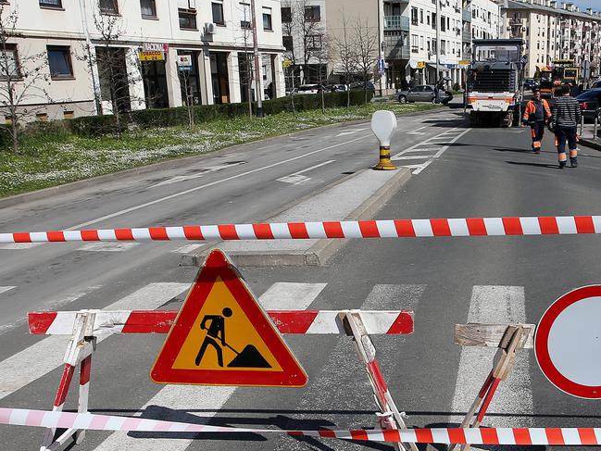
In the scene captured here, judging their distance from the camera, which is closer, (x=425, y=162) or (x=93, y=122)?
(x=425, y=162)

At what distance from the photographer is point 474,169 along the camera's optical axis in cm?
1593

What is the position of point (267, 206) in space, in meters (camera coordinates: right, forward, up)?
(-0.59, 12.39, 0.35)

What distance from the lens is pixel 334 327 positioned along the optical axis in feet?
11.7

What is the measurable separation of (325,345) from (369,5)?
60401 millimetres

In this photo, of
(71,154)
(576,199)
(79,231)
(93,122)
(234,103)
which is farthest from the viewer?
(234,103)

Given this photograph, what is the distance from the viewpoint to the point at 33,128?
81.2 feet

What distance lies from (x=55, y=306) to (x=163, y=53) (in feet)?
89.9

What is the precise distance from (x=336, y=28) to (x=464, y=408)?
207 feet

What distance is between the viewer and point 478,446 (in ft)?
12.9

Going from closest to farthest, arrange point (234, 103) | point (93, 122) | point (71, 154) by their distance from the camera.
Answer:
point (71, 154)
point (93, 122)
point (234, 103)

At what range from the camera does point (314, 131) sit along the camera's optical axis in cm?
3213

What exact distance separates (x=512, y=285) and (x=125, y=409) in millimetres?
4217

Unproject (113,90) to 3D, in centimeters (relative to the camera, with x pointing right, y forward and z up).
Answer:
(-757, 2765, 556)

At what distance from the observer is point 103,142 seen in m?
24.9

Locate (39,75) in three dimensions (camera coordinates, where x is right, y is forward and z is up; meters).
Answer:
(-10.44, 27.56, 6.07)

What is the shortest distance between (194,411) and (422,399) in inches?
62.2

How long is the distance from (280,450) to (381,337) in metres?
1.84

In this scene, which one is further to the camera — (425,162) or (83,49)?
(83,49)

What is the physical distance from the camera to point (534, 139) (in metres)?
17.6

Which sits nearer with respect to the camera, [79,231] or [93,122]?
[79,231]

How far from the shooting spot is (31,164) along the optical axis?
19464 millimetres

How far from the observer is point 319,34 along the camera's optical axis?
58.3 metres
